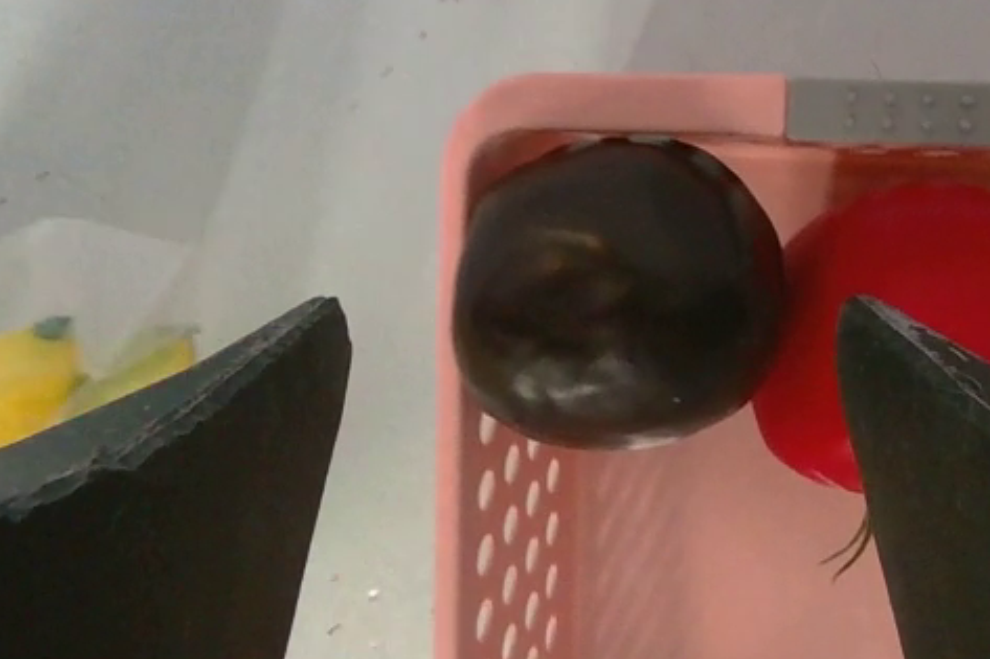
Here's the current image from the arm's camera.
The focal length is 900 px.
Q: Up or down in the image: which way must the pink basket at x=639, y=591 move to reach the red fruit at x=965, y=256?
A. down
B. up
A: B.
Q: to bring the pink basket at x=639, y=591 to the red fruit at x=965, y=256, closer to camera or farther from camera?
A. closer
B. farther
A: A.
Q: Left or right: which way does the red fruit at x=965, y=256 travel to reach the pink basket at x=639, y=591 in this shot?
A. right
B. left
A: B.
